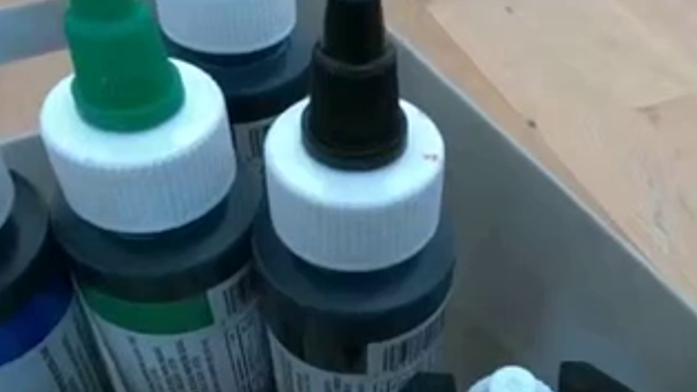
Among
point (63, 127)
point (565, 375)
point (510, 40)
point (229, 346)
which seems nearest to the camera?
point (565, 375)

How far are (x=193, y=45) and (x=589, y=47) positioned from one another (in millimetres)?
215

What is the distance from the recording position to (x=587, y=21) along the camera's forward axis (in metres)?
0.331

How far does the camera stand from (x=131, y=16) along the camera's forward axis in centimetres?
11.1

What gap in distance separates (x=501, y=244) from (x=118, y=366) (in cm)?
8.3

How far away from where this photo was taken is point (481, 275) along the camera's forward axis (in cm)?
16.8

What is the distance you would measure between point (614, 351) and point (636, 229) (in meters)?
0.118

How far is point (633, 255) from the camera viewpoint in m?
0.117

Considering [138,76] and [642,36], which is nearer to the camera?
[138,76]

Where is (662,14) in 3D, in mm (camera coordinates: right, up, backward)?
(152, 88, -339)

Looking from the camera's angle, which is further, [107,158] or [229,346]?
[229,346]

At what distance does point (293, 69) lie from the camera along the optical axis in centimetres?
16.1

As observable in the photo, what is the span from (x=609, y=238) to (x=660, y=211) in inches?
5.29

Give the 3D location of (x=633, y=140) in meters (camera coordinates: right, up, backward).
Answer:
(0.110, 0.021, -0.268)

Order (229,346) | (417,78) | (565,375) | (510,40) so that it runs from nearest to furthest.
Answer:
(565,375) < (229,346) < (417,78) < (510,40)

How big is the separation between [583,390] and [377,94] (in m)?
0.049

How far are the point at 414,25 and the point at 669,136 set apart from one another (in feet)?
0.394

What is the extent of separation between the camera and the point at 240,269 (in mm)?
129

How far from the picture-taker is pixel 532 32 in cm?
32.3

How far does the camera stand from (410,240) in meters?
0.111

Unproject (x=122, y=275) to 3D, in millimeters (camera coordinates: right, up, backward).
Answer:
(-36, -13, -120)

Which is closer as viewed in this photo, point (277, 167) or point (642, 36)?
point (277, 167)

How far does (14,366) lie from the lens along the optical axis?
0.127m
